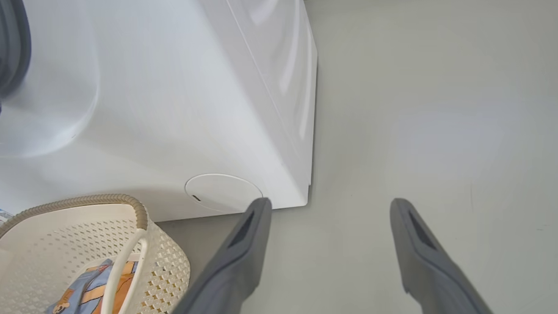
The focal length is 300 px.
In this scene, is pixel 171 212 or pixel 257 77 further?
pixel 171 212

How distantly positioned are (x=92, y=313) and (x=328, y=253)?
13.33 inches

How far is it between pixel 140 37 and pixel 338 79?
445mm

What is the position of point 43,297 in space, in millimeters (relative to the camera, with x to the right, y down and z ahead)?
(-368, 221, 503)

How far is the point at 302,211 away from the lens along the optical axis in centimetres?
46.5

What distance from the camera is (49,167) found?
1.374 feet

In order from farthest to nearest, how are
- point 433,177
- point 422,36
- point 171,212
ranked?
point 422,36
point 171,212
point 433,177

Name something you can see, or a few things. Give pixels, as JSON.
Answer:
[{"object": "grey rubber ring", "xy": [10, 43]}]

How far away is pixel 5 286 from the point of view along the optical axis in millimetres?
462

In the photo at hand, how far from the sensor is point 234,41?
27.9 cm

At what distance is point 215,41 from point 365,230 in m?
0.307

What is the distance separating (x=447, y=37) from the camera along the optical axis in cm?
58.2

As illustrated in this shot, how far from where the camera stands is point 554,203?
33.1 centimetres

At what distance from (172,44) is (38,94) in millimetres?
192

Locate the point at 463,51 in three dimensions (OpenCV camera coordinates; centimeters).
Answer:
(36.1, -20.9, 54.3)

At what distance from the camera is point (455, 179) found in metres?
0.402

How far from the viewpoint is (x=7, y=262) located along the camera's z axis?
1.539ft

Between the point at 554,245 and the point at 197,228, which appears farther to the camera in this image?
the point at 197,228
